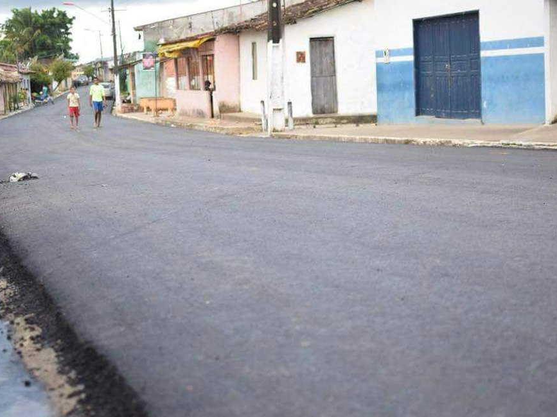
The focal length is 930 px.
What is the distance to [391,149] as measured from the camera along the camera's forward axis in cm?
1740

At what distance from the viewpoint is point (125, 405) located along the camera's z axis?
4.40 metres

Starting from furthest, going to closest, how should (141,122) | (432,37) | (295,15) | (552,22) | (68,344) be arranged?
(141,122) → (295,15) → (432,37) → (552,22) → (68,344)

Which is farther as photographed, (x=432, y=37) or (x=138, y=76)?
(x=138, y=76)

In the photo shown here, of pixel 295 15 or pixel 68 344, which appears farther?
pixel 295 15

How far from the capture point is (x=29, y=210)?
36.8 feet

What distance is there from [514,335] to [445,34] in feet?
61.4

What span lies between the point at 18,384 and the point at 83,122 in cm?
3624

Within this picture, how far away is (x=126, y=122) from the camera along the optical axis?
4014 centimetres

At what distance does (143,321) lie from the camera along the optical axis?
567 centimetres

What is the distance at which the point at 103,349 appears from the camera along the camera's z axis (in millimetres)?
5321

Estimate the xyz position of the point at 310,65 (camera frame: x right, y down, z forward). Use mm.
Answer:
(1015, -4545, 29604)

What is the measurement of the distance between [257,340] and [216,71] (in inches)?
1283

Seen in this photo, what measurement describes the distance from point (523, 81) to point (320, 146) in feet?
15.5

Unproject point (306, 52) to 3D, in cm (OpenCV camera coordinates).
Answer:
(87, -493, 2949)

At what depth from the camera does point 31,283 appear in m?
7.63

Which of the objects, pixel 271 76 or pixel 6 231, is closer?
pixel 6 231

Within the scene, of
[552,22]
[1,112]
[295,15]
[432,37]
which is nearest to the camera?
[552,22]

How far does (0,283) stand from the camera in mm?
8044

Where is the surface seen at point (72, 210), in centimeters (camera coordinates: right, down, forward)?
(-237, 2, 1069)

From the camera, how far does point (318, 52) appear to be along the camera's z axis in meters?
29.6

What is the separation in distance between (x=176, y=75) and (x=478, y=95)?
82.8ft

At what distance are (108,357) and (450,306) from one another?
6.53 feet
